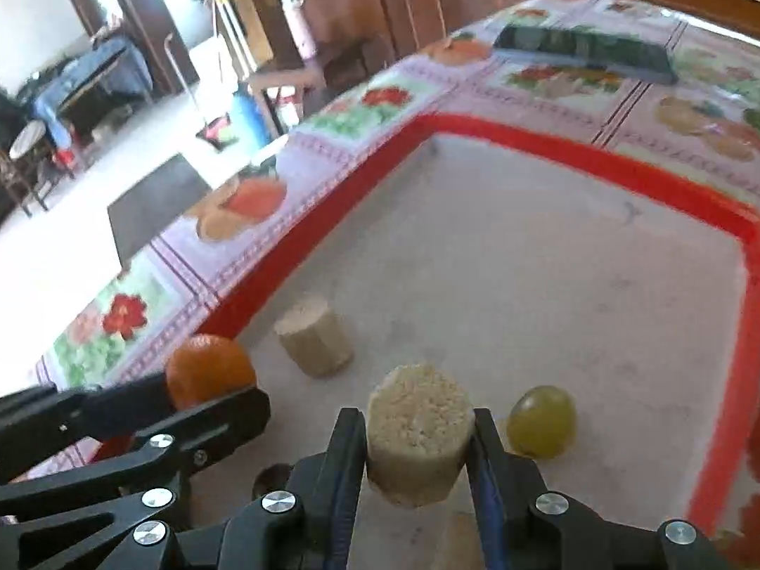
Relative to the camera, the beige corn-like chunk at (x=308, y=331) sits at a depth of 16.5 cm.
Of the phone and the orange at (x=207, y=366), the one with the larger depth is the phone.
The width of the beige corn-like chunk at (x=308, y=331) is 2.5 cm.
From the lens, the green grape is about 13.3 cm away.
